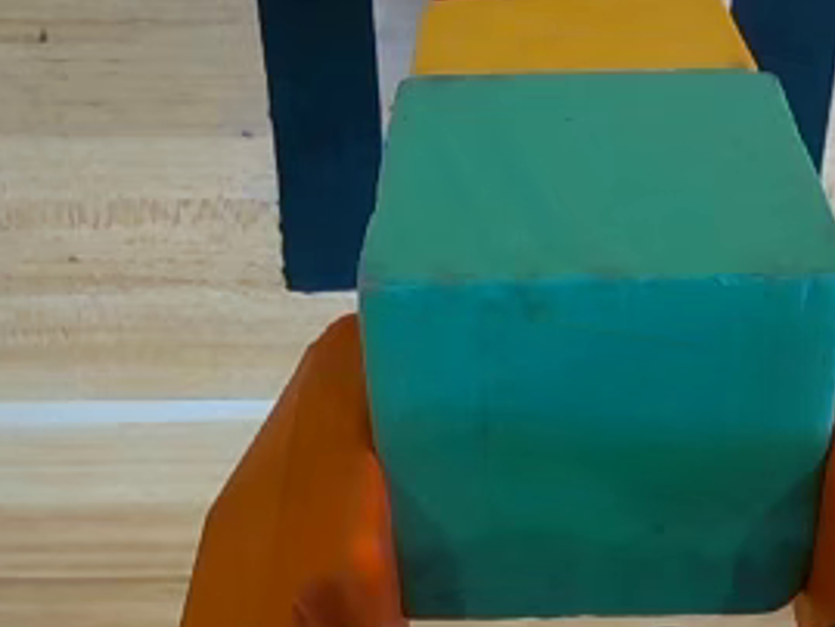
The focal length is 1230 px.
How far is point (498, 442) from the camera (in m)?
0.108
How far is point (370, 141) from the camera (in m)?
0.224
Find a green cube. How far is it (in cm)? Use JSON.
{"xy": [600, 280], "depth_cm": 9.8}
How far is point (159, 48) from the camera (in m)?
0.215
